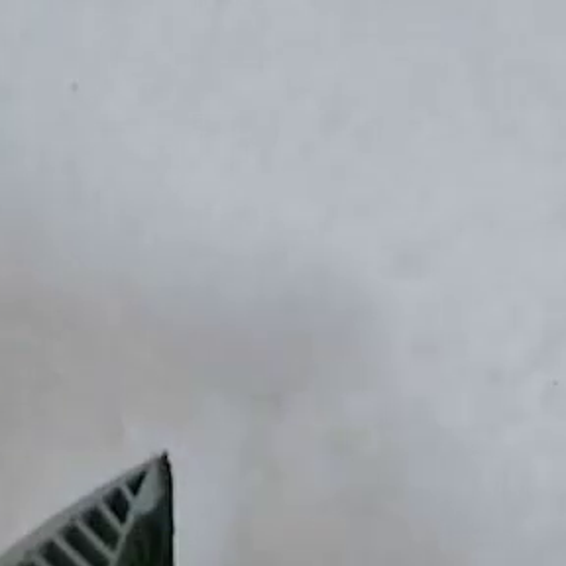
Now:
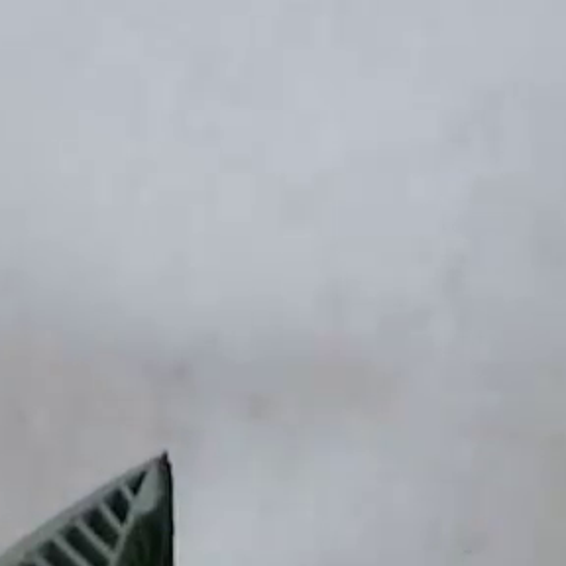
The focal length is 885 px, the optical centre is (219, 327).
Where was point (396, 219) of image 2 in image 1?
[499, 273]
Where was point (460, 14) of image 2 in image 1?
out of view
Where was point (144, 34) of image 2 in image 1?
[280, 57]
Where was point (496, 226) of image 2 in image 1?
out of view
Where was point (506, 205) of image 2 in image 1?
out of view
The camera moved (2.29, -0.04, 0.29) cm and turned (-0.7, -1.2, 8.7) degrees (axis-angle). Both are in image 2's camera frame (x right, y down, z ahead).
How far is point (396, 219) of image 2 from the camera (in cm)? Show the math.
Match in image 1: (499, 273)
Lens distortion: small
Without the rotation = (499, 273) rotated by (0.7, 1.2, -8.7) degrees = (507, 218)
Disparity in x = 507 − 396 = 111 px
Pixels from centre = 507 − 219 = 288 px
Depth = (focal length × move right − pixels from centre × move ahead) ÷ disparity = (885 × 2.29 − 288 × 0.29) ÷ 111 = (2026.65 − 83.52) ÷ 111 = 1943.13 ÷ 111 = 17.5 cm
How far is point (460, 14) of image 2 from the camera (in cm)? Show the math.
Match in image 1: out of view, so can't triangulate
Depth by eye ≈ 17.9 cm
